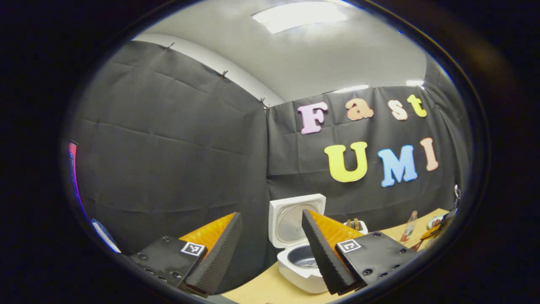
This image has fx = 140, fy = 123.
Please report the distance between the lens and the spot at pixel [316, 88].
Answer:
267.9 cm
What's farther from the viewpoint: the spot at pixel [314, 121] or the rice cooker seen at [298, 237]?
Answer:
the spot at pixel [314, 121]
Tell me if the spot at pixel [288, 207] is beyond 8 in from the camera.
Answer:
yes
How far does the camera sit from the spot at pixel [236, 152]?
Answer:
96.8 cm
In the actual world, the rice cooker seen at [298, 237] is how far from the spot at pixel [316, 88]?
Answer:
320.4 cm
